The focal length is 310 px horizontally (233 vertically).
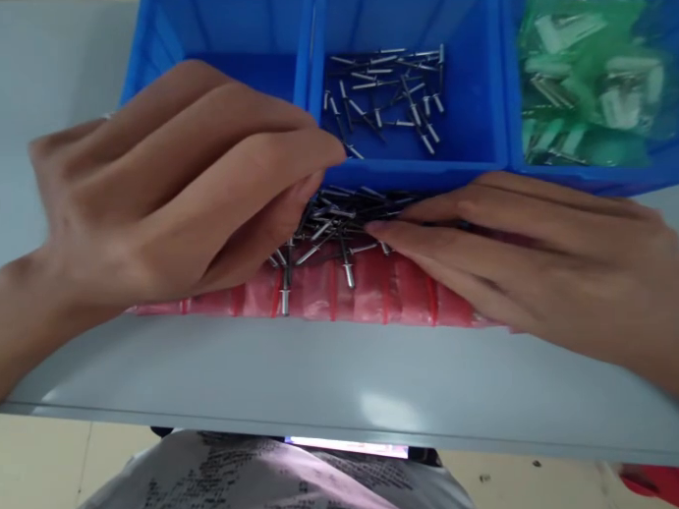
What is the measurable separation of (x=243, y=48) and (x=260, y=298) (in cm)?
22.6

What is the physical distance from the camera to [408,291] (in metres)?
0.18

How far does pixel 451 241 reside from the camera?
13.0cm

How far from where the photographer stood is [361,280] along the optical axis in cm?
18.0

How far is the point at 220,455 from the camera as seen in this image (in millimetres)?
276

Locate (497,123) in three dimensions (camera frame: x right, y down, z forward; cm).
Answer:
(7.6, -8.6, 16.8)

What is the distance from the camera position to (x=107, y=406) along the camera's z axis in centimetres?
17.8

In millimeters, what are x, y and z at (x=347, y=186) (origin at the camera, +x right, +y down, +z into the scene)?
(4, -54, 190)

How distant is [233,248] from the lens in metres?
0.11

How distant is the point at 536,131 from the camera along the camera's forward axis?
0.19 m

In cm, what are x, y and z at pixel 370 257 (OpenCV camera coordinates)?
(1.7, 0.2, 18.7)

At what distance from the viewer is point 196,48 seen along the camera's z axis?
20.0 cm

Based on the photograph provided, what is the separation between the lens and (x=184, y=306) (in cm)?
16.2
